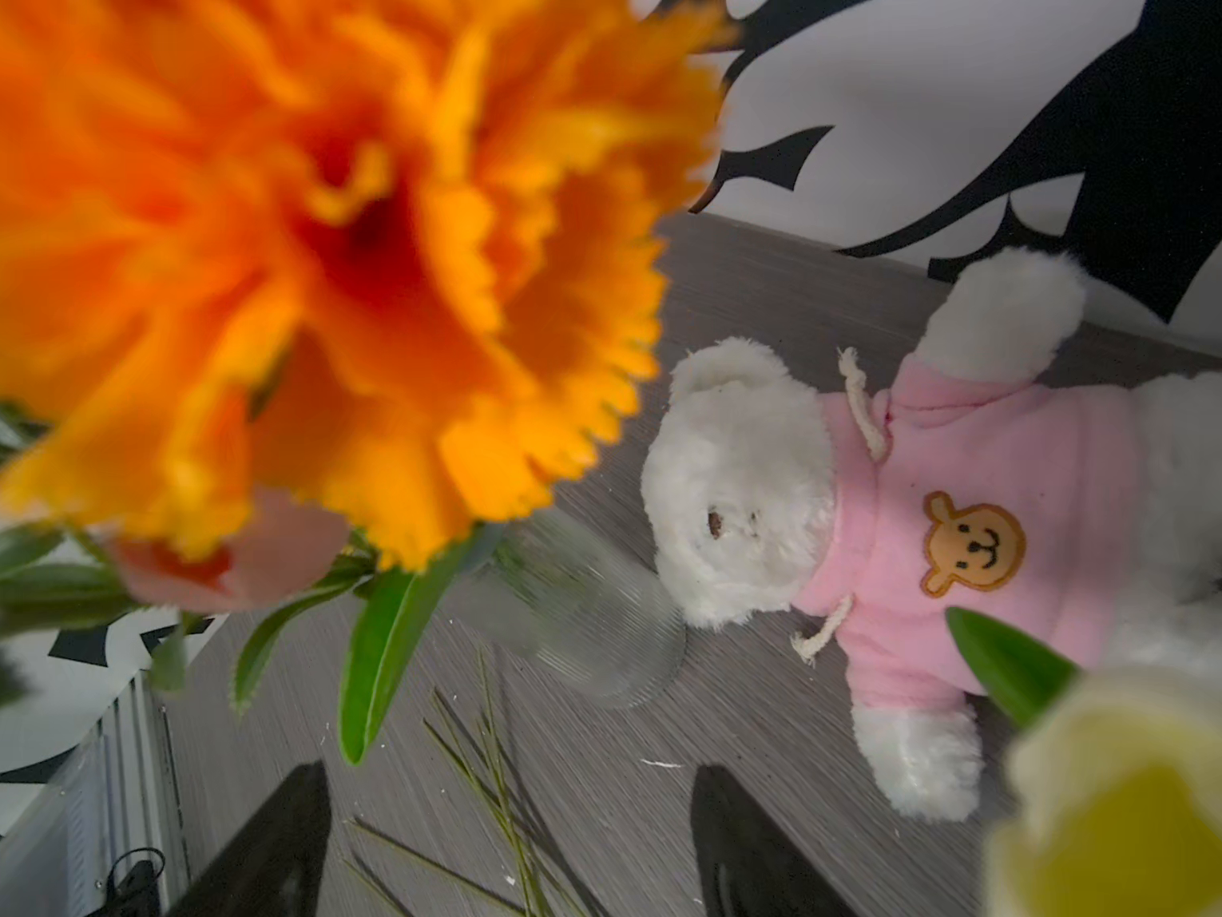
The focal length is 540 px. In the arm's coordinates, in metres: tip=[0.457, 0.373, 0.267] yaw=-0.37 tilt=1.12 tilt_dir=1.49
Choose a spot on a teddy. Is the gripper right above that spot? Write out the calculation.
Teddy: pixel (954, 532)
Going straight down, the gripper lands at: (773, 837)
Gap right in the picture ~ 0.103 m
Gap up in the picture ~ 0.093 m
Picture right, in the arm's axes = (cos(yaw), sin(yaw)) = (cos(-0.37), sin(-0.37)) = (0.932, -0.362)
Picture up, in the arm's axes = (-sin(yaw), cos(yaw)) = (0.362, 0.932)
Move = gap right * picture right + gap up * picture up = 0.103 * (0.932, -0.362) + 0.093 * (0.362, 0.932) = (0.130, 0.049) m
New position = tip + move = (0.457, 0.373) + (0.130, 0.049) = (0.587, 0.422) m
Length of the move = sqrt(0.130**2 + 0.049**2) = 0.139 m
Lined up (within 0.02 m)? 0.139 >= 0.02, so no
